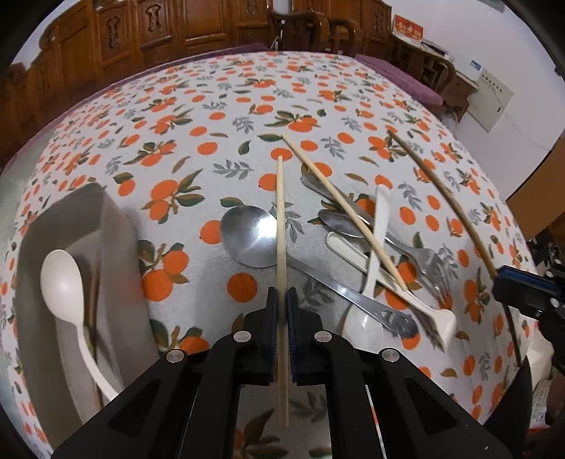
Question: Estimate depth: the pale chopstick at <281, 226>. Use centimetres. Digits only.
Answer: 16

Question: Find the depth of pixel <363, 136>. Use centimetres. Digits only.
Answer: 24

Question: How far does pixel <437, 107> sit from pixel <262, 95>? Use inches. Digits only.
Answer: 41

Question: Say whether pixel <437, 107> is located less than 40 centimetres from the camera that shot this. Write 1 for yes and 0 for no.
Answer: 0

